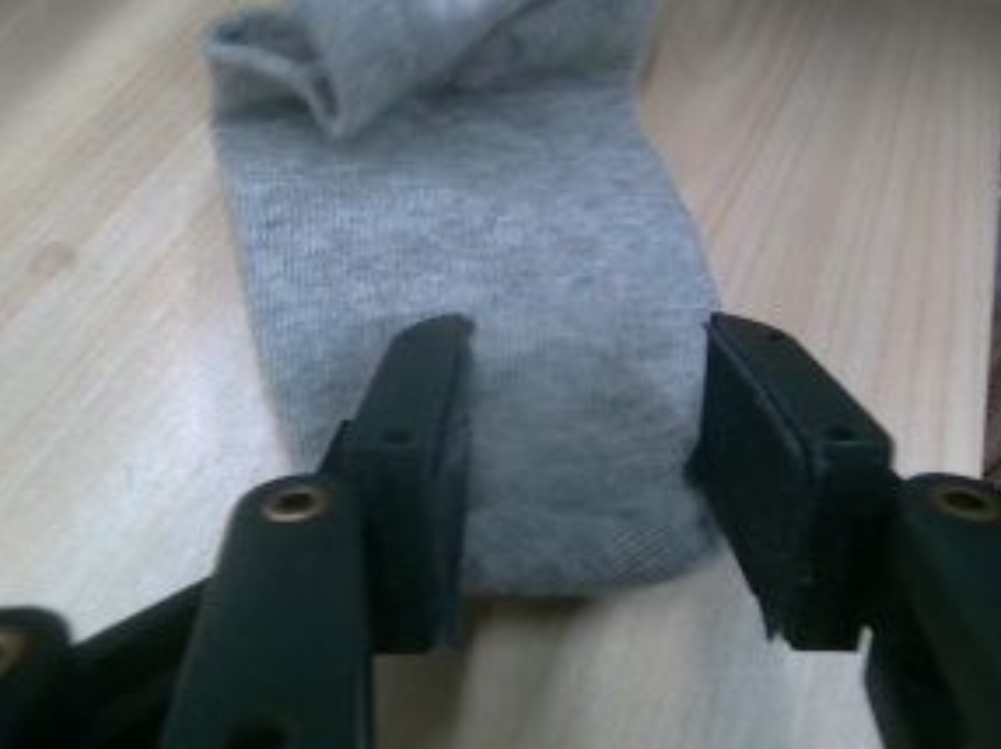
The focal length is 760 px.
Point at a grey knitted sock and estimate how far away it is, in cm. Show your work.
Position in the image: (446, 173)
Endpoints: (248, 281), (679, 205)
Apparent span = sqrt((679 - 248)**2 + (281 - 205)**2) = 438 px
Actual span ~ 6.5 cm
Depth = focal length * actual span / apparent span = 760 * 6.5 / 438 = 11.3 cm
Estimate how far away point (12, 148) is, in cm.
12.1
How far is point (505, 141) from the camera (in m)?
0.122
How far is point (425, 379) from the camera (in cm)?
8.2
